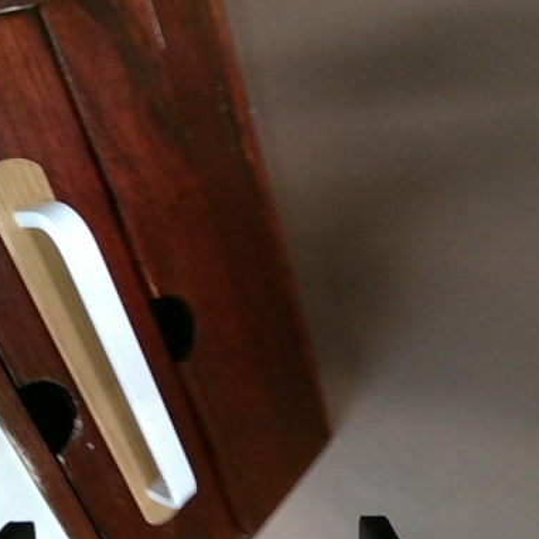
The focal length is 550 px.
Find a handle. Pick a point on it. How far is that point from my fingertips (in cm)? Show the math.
Where the fingertips would meet: at (194, 500), depth ≈ 16.3 cm
Handle: at (147, 429), depth ≈ 26.1 cm
Ahead = object depth - fingertip depth = 26.1 - 16.3 = 9.8 cm
Right of the fingertips ≈ -2.9 cm
Down from the fingertips ≈ -0.3 cm
Straight-line distance = sqrt(ahead^2 + right^2 + down^2) = sqrt(9.8^2 + (-2.9)^2 + (-0.3)^2) = 10.2 cm
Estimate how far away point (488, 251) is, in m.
0.285
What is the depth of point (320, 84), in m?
0.295
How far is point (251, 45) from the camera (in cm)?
30.9
